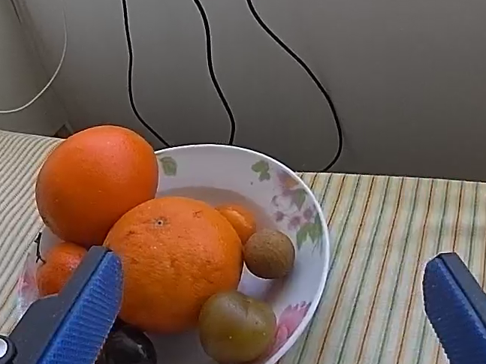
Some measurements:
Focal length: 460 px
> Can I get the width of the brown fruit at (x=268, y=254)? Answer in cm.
roughly 2.5 centimeters
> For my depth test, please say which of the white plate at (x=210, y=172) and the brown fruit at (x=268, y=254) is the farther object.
That would be the white plate.
